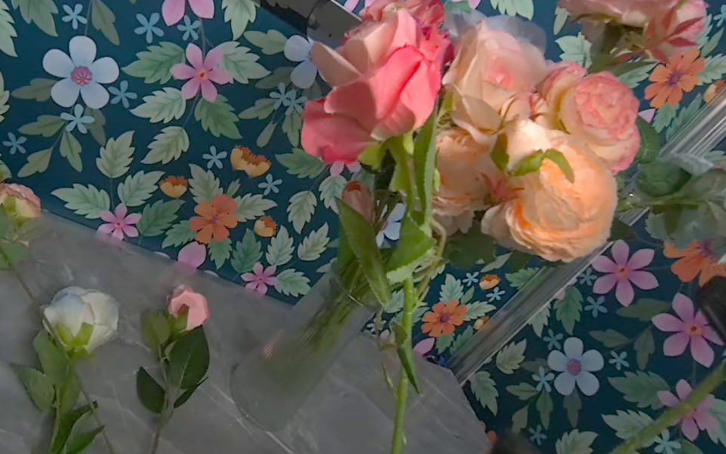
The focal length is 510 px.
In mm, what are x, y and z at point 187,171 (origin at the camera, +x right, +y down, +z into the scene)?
(-240, -71, 658)

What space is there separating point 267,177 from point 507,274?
510 millimetres

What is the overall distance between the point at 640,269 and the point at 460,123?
0.73 m

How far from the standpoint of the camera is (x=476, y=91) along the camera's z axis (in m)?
0.34

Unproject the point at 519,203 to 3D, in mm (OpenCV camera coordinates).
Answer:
(85, -14, 318)

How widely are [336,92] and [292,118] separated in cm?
44.3

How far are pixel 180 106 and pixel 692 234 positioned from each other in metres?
0.54

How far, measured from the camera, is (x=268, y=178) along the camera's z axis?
71.0 centimetres

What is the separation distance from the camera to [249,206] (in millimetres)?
724

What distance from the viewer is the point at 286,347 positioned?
59.2cm

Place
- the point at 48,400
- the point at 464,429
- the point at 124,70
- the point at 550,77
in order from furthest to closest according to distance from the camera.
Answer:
1. the point at 464,429
2. the point at 124,70
3. the point at 48,400
4. the point at 550,77

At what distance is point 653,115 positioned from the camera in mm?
878

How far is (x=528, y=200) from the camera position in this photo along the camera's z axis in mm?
313

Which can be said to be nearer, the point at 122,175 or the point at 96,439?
the point at 96,439

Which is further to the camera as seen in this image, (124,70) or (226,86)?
(226,86)

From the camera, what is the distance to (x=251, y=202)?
0.72 metres

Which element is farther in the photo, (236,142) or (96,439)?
(236,142)

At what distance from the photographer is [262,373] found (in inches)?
23.77

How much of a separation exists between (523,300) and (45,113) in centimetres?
86.8

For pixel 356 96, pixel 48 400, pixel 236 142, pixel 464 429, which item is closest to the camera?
pixel 356 96

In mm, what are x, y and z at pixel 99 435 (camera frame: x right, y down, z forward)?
(-249, 184, 457)

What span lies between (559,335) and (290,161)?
0.59 meters

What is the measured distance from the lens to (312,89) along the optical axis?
65.7cm
